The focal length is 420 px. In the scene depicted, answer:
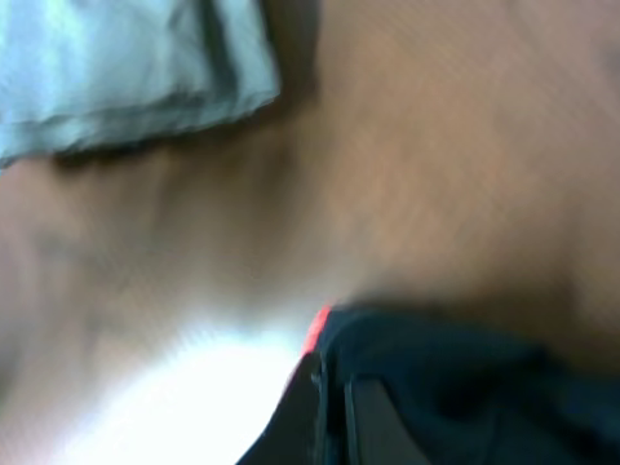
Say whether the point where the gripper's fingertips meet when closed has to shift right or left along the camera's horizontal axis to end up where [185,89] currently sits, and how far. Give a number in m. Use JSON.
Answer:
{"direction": "left", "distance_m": 0.093}

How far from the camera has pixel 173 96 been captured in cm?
29.9

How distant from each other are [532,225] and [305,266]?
0.175 metres

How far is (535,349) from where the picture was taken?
28.0cm

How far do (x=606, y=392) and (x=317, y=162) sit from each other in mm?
269

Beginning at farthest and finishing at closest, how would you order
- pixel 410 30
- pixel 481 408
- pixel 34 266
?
pixel 34 266 → pixel 410 30 → pixel 481 408

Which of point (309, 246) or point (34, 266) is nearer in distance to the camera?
point (309, 246)

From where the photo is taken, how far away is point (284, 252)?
342 millimetres

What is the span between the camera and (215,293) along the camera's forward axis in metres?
0.347

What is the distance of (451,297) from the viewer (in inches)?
11.90

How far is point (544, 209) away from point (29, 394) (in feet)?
1.448

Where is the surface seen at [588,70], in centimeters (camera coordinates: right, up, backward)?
(22.3, 13.0, -31.8)

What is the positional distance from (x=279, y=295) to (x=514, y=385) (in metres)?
0.184

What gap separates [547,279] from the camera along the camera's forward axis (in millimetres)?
289

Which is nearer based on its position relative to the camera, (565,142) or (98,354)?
(565,142)

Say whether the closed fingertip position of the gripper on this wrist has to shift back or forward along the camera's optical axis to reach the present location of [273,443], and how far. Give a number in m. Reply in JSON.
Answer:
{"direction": "back", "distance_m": 0.036}

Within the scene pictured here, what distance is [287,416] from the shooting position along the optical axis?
0.216ft

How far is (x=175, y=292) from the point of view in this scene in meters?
0.356

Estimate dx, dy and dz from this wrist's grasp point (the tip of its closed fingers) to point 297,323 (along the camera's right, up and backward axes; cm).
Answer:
(-1.5, -3.6, -23.0)

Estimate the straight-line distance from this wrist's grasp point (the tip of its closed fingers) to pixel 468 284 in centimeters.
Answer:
23.4

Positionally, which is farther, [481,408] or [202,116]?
[202,116]

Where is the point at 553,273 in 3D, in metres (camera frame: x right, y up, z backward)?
(0.175, -0.029, -0.289)

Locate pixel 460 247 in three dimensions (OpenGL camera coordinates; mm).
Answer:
(114, -11, -309)

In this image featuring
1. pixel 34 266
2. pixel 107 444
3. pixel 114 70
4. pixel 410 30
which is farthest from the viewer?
pixel 34 266

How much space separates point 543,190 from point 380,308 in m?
0.152

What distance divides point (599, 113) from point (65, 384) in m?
0.482

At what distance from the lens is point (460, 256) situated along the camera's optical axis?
0.308 m
